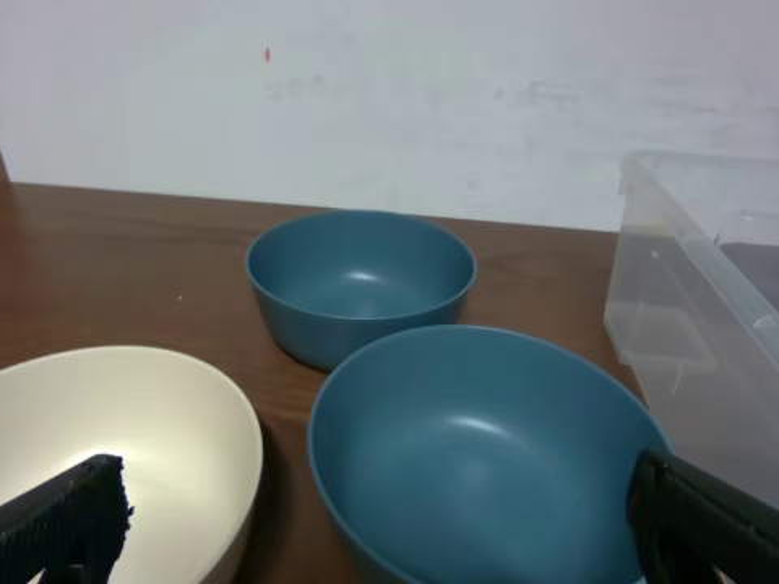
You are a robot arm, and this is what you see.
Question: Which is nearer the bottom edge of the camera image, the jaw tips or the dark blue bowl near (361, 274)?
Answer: the jaw tips

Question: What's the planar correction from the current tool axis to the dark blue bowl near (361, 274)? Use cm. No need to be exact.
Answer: left 1 centimetre and down 12 centimetres

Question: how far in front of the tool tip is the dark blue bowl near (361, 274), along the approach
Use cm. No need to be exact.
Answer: roughly 36 centimetres

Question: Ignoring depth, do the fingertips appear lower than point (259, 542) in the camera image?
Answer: no

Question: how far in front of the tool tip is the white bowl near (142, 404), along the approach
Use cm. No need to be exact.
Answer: roughly 16 centimetres

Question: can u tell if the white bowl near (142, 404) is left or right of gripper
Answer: left

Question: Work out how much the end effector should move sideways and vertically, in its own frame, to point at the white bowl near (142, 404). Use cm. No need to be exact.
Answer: left 12 centimetres and down 11 centimetres

